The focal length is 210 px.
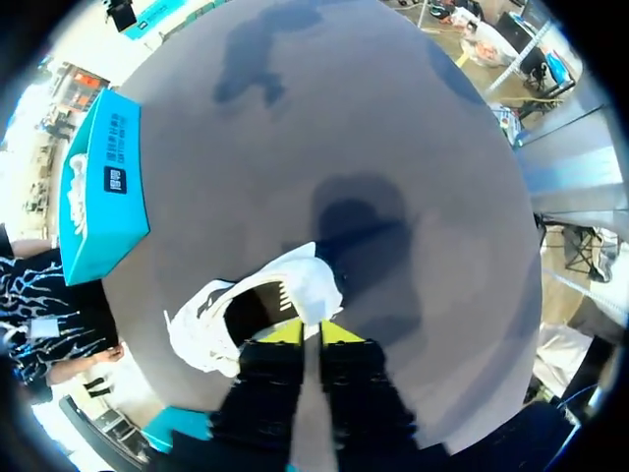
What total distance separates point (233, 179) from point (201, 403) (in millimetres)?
476

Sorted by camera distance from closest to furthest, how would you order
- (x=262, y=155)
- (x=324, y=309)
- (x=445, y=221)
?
(x=324, y=309) < (x=445, y=221) < (x=262, y=155)

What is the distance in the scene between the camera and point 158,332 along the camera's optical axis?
313 millimetres

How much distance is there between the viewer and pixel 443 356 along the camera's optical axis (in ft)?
0.767

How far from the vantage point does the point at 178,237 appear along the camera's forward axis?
11.39 inches

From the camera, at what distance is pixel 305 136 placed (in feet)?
0.825

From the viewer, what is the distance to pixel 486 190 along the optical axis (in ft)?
0.703

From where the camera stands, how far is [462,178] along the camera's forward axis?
22.1 centimetres

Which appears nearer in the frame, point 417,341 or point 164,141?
point 417,341

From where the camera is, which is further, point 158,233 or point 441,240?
point 158,233

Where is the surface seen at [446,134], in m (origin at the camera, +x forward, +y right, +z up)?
(0.220, 0.189, 0.151)

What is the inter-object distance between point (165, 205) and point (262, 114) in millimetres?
222

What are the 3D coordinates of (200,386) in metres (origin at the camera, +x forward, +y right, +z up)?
(0.305, -0.234, -0.303)

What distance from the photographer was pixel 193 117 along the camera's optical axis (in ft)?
0.911

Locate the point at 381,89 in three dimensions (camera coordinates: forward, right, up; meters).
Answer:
(0.231, 0.100, 0.218)

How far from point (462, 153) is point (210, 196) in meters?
0.370

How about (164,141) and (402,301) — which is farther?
(164,141)

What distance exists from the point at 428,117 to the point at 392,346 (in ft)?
1.070

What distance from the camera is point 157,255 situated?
0.300m

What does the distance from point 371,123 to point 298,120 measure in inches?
3.89

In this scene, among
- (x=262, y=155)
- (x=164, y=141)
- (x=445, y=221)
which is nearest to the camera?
(x=445, y=221)

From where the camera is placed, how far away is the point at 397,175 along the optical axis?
237mm

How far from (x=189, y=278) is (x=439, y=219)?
377 mm
